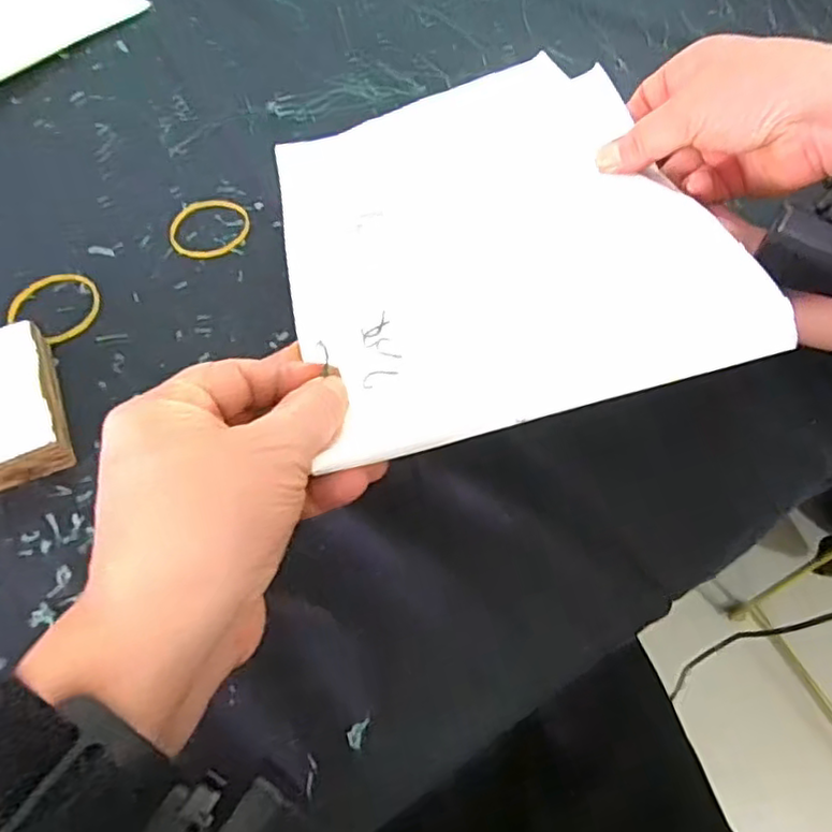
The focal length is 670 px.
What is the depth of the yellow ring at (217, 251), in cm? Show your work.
Edge pixels: (168, 230), (250, 230)
Physical span ≈ 4.5 cm
Apparent span = 250 - 168 = 82 px
Depth = focal length × physical span / apparent span = 670 × 4.5 / 82 = 36.8 cm
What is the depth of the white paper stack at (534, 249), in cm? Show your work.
Edge pixels: (312, 469), (798, 337)
Physical span ≈ 23.8 cm
Apparent span = √((798 - 312)² + (469 - 337)²) = 504 px
Depth = focal length × physical span / apparent span = 670 × 23.8 / 504 = 31.6 cm
